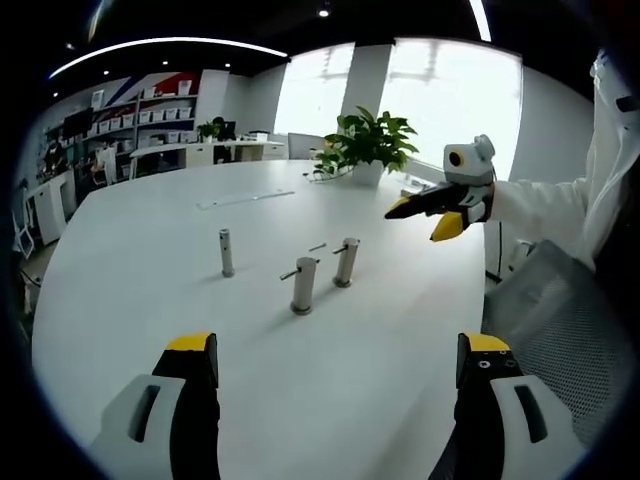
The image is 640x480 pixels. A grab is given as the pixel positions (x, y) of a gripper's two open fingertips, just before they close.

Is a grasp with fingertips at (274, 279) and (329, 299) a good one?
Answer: Yes

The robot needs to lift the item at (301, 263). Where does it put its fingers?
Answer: [[290, 268], [322, 304]]

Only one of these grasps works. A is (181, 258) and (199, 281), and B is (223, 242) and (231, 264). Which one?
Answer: B

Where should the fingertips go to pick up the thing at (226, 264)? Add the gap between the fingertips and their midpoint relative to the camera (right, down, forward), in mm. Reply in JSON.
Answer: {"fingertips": [[213, 254], [239, 251]], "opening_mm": 35, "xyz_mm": [-136, 12, 244]}

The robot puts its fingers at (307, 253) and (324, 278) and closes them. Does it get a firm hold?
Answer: No

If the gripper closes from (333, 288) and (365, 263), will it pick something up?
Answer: No

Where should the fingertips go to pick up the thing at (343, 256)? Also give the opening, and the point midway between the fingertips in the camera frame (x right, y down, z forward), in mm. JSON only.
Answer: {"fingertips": [[323, 260], [362, 257]], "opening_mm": 59, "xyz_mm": [14, 21, 282]}

